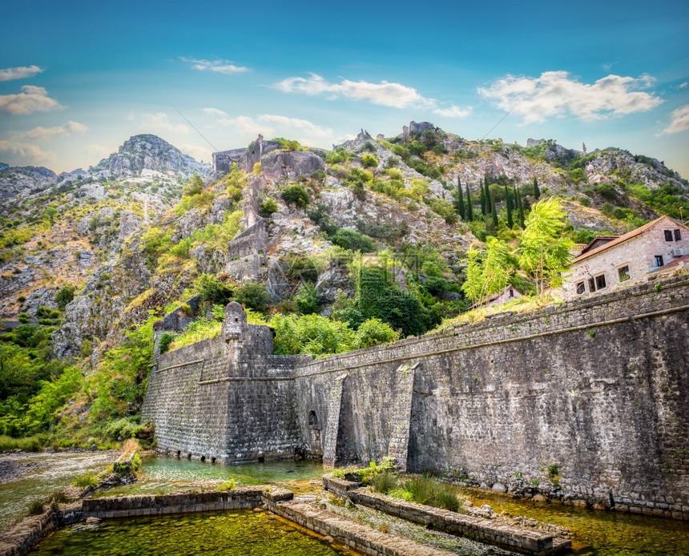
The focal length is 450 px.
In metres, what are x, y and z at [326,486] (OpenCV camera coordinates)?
(-0.52, 5.98, 12.77)

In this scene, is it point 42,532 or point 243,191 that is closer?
point 42,532

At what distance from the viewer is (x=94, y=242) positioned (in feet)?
254

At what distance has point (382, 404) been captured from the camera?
1552cm

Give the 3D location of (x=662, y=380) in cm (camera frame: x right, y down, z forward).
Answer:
(589, 189, 823)

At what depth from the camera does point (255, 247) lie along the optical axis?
141ft

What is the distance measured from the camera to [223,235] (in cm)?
4806

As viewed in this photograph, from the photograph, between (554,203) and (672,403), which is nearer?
(672,403)

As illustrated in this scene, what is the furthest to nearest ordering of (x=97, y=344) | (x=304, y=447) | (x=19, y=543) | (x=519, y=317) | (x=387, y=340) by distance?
(x=97, y=344) → (x=387, y=340) → (x=304, y=447) → (x=519, y=317) → (x=19, y=543)

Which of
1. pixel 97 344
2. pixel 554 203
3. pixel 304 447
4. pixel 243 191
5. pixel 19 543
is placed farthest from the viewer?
pixel 243 191

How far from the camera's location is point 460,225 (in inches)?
2441

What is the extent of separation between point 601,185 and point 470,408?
79.9m

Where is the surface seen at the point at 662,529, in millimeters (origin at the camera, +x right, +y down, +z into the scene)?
(5286, 4193, 7414)

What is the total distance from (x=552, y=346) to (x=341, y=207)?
48.6 metres

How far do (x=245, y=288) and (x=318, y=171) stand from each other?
30153 millimetres

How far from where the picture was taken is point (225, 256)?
44.5 m

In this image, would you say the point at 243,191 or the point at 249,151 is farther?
the point at 249,151

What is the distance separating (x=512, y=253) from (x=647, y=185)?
69.1 m

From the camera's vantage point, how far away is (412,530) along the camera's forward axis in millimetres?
8422

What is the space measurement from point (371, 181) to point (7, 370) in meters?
50.9

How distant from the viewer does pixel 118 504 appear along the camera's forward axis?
10.9 metres

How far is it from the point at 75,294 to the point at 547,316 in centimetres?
6705

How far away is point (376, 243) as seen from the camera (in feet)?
175
